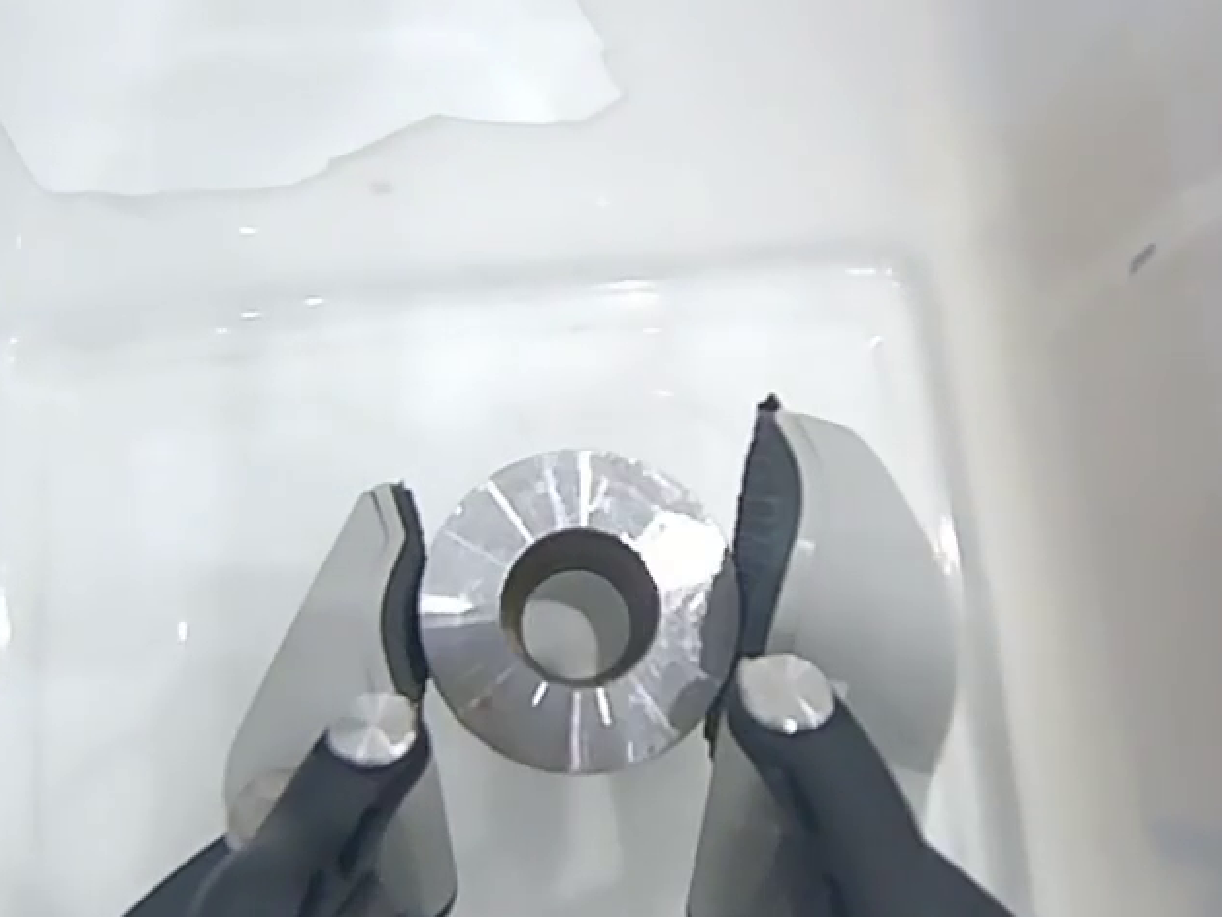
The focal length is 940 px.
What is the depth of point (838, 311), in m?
0.170
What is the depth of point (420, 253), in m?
0.162
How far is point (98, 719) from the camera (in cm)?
15.4
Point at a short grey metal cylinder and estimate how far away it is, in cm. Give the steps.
Location: (577, 595)
Edge pixels: (578, 449), (578, 772)
Apparent size = 772 - 449 = 323 px
Actual size ≈ 3.7 cm
Depth = focal length * actual size / apparent size = 940 * 3.7 / 323 = 10.8 cm
